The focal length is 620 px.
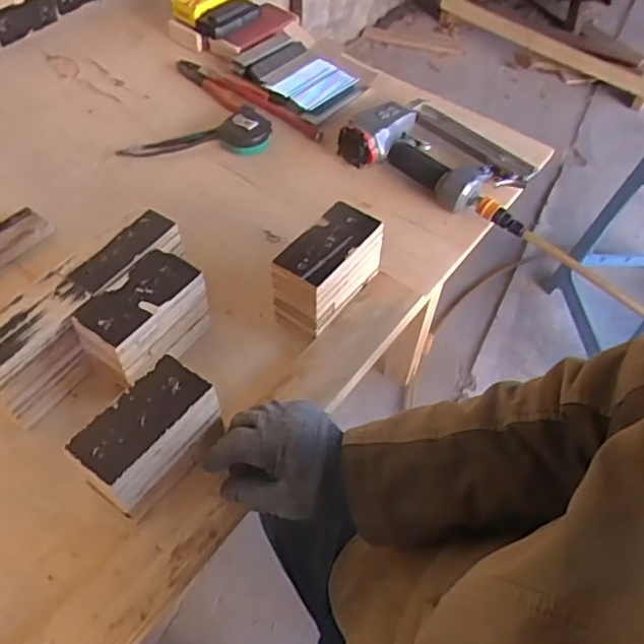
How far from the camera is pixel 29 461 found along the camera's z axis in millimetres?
589

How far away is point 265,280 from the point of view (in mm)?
727

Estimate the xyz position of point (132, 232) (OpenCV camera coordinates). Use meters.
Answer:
(-0.199, -0.094, 0.651)

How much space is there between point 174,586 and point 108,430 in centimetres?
13.9

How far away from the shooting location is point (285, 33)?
0.98 m

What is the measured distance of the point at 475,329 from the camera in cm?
144.2

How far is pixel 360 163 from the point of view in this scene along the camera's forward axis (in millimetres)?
843

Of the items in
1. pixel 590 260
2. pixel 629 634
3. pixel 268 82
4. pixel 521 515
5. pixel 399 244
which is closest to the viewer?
pixel 629 634

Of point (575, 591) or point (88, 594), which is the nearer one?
point (575, 591)

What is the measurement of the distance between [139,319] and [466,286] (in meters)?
1.15

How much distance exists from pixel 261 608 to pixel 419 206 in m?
0.72

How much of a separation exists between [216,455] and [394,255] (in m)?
0.35

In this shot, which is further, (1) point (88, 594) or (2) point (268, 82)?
(2) point (268, 82)

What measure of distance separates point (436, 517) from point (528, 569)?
0.21 meters

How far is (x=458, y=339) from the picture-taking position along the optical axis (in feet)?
4.59

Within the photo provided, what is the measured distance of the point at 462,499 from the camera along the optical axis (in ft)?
1.58

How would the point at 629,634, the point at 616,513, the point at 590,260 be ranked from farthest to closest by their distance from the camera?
the point at 590,260
the point at 616,513
the point at 629,634

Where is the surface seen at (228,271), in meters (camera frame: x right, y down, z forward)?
(-0.112, -0.060, 0.741)

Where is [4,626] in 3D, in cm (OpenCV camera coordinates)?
(-25.3, 24.2, 49.3)

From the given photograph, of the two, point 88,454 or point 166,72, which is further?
point 166,72

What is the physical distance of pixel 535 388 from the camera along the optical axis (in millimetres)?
498

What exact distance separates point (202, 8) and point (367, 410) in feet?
2.73

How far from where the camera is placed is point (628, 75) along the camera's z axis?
7.009 ft
